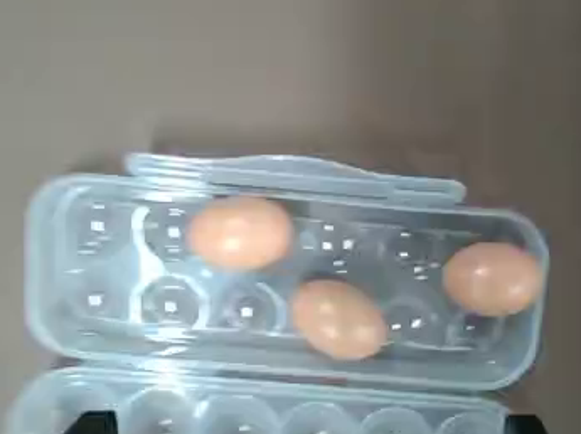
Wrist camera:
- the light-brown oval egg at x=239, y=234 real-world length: 2.3 inches.
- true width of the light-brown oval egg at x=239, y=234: 1.6 inches.
